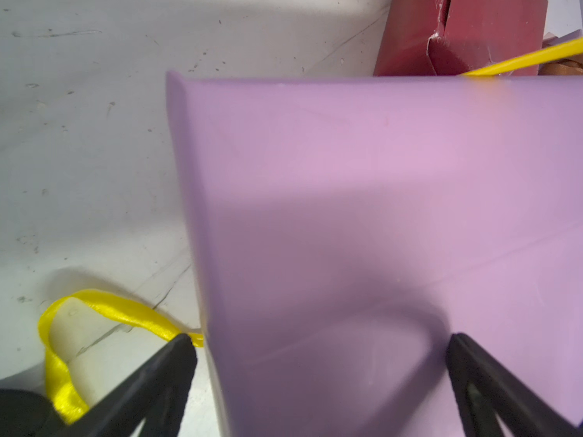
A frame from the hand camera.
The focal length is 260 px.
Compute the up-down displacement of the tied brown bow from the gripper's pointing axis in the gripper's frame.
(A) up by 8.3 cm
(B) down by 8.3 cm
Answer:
(A)
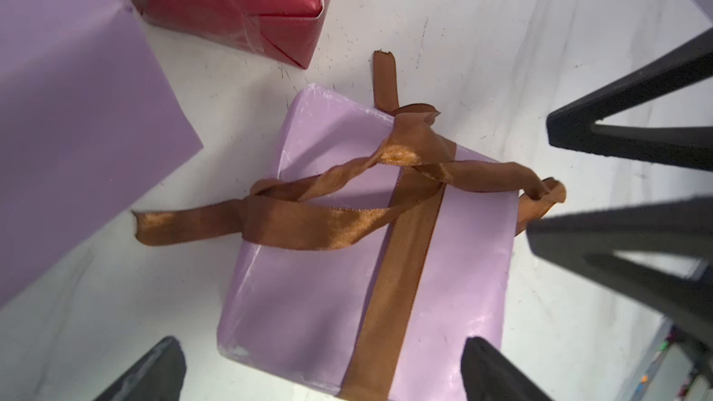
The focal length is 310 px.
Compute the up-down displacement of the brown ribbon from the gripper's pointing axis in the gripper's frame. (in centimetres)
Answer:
up by 1.1 cm
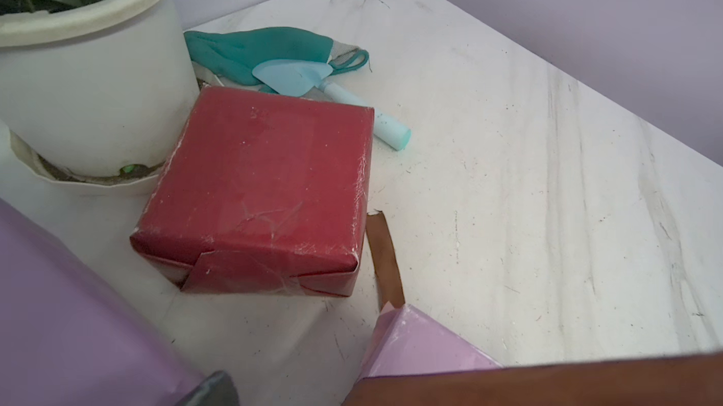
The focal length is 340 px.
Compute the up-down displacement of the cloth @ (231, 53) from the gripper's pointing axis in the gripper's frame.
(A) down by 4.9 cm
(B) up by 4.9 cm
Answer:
(B)
